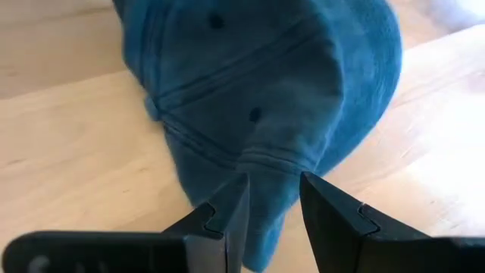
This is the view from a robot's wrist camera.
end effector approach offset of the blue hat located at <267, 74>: 63 mm
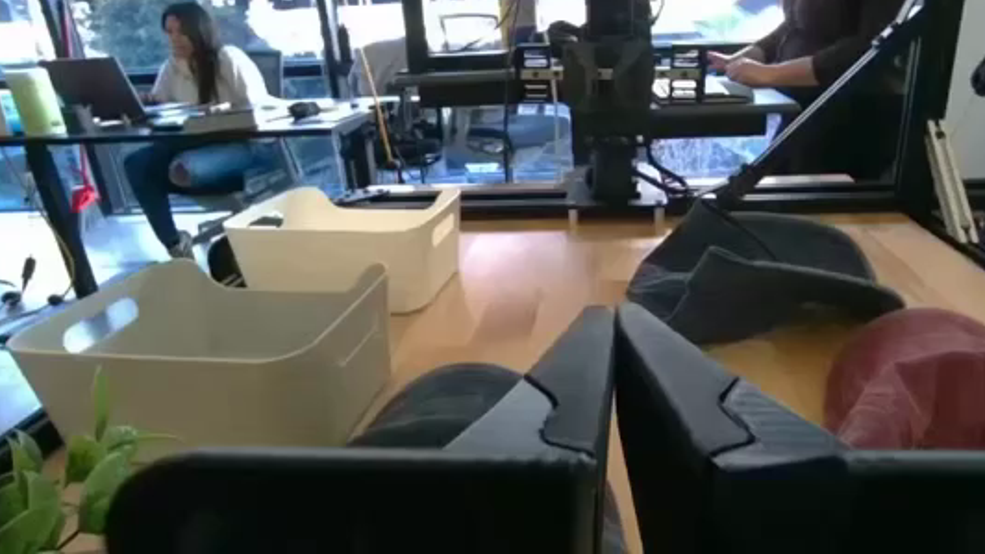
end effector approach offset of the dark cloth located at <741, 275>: 324 mm
